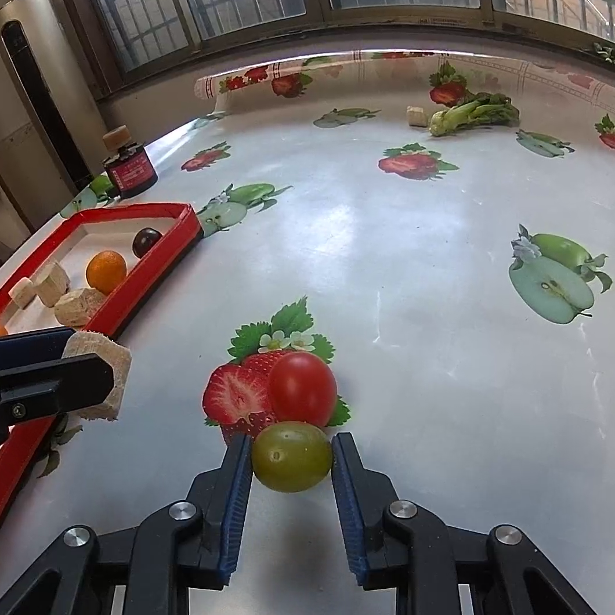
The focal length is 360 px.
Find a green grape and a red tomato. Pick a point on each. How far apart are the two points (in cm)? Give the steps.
Green grape: at (292, 456), depth ≈ 11.4 cm
Red tomato: at (301, 390), depth ≈ 14.1 cm
Gap across the image ≈ 2.0 cm
Depth gap = 14.1 − 11.4 = 2.7 cm
Straight-line distance = √(gap across the image² + depth gap²) = √(2.0² + 2.7²) = 3.4 cm
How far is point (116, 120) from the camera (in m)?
1.599
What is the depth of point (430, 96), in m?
0.397
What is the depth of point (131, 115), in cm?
154.5
